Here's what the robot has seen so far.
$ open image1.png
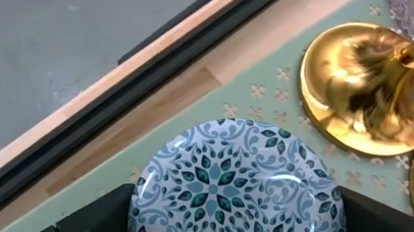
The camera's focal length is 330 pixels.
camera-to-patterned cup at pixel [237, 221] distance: 88 millimeters
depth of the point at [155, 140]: 137 millimeters
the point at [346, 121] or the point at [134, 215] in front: the point at [134, 215]
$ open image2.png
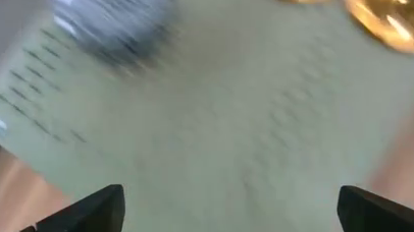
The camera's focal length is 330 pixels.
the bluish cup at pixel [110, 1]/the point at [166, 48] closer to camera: the bluish cup at pixel [110, 1]
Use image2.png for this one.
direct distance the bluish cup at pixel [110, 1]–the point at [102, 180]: 94 millimeters
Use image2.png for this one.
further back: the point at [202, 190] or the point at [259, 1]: the point at [259, 1]
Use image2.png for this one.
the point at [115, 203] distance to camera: 95 millimeters
